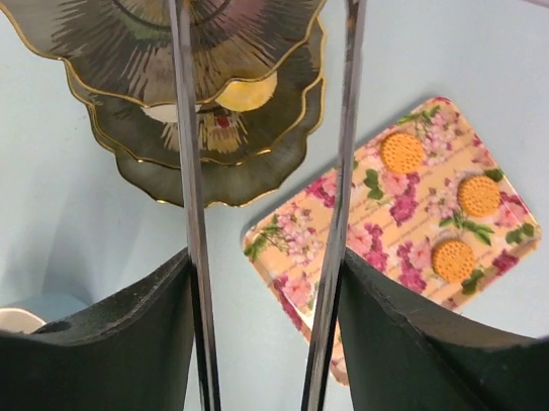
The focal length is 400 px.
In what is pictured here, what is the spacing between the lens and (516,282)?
46.7 cm

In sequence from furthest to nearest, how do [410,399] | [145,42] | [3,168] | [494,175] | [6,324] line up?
[494,175] → [3,168] → [6,324] → [145,42] → [410,399]

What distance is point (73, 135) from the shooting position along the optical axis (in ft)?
1.428

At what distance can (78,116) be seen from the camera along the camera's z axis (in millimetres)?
436

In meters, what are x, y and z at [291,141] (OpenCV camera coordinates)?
(0.018, -0.068, 0.424)

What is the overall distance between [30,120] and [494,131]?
53.3 cm

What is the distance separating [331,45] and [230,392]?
0.413 metres

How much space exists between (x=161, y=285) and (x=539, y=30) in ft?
1.846

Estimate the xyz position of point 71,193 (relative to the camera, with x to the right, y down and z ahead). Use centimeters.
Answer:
(-22.6, -1.4, 43.4)

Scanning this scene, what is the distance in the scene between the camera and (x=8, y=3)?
0.629ft

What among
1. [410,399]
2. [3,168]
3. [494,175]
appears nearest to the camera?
[410,399]

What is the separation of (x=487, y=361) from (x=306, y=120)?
1.278 ft

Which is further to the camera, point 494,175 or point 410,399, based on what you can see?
point 494,175

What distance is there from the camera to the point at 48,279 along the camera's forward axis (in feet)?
1.412

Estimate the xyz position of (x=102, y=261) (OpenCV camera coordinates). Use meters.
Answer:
(-0.191, 0.062, 0.435)

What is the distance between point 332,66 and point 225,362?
360 millimetres

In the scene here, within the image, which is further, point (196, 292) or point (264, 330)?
point (264, 330)

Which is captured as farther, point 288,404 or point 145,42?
point 288,404

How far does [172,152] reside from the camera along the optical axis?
0.310 meters

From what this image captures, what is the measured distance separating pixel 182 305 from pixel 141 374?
34mm

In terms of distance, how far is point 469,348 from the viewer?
0.046 meters

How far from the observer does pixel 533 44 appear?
0.476 m

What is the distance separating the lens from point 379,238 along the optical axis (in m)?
0.453
